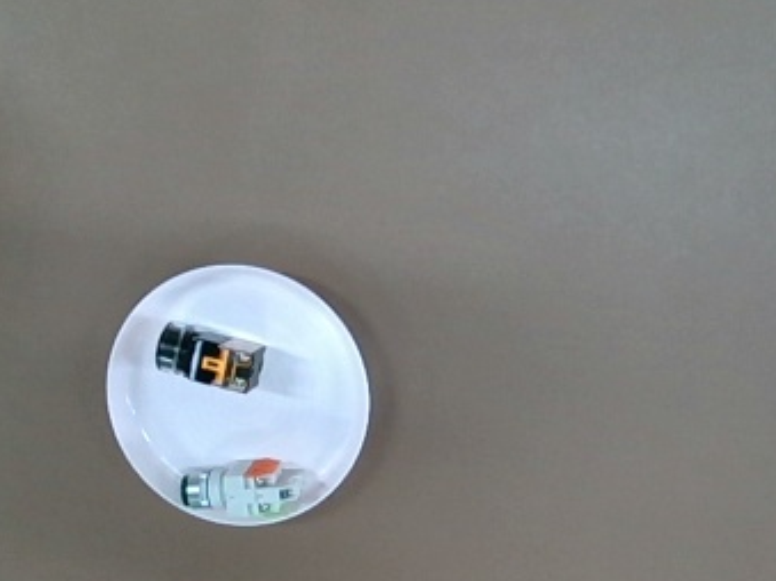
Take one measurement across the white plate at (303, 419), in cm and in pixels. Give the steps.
Physical span ≈ 18.2 cm
Edge pixels: (108, 395), (367, 395)
Apparent span = 367 - 108 = 259 px
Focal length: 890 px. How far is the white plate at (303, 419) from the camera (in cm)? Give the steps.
Distance from the camera = focal length × physical span / apparent span = 890 × 18.2 / 259 = 62.5 cm
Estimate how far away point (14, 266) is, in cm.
62.5
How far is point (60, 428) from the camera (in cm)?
64.7
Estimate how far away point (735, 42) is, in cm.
54.9
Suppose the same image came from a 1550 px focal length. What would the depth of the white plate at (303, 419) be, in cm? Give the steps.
Distance from the camera = focal length × physical span / apparent span = 1550 × 18.2 / 259 = 108.9 cm
